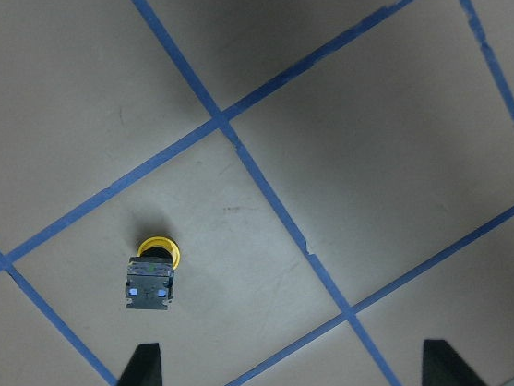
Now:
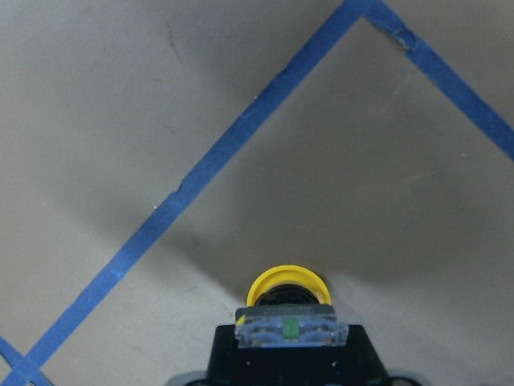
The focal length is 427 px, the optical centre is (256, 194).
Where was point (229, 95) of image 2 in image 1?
[146, 147]
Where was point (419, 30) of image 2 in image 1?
[246, 140]
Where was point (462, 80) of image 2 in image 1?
[261, 168]
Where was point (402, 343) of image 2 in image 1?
[207, 283]
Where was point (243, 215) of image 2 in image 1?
[141, 207]
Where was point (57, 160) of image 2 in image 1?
[45, 157]
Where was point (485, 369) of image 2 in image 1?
[243, 301]
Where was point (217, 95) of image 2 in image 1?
[140, 146]
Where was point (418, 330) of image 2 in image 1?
[216, 278]
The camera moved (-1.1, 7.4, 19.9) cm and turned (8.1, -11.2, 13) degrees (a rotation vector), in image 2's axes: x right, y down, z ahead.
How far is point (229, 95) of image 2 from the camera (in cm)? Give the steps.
Match in image 1: (146, 147)
Lens distortion: small
Without the rotation = (146, 147) rotated by (-8.1, 11.2, -13) degrees = (231, 224)
Disparity in y = 224 - 95 = 129 px
Pixels from centre = 224 - 194 = 30 px
Depth = (focal length × move down - pixels from centre × move ahead) / disparity = (427 × 7.4 - 30 × 19.9) / 129 = (3159.8 - 597) / 129 = 2562.8 / 129 = 19.9 cm
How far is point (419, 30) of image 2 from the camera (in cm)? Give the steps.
Match in image 1: (246, 140)
Lens distortion: small
Without the rotation = (246, 140) rotated by (-8.1, 11.2, -13) degrees = (324, 194)
Disparity in y = 194 - 30 = 164 px
Pixels from centre = 194 - 194 = 0 px
Depth = (focal length × move down - pixels from centre × move ahead) / disparity = (427 × 7.4 - 0 × 19.9) / 164 = (3159.8 - 0) / 164 = 3159.8 / 164 = 19.3 cm
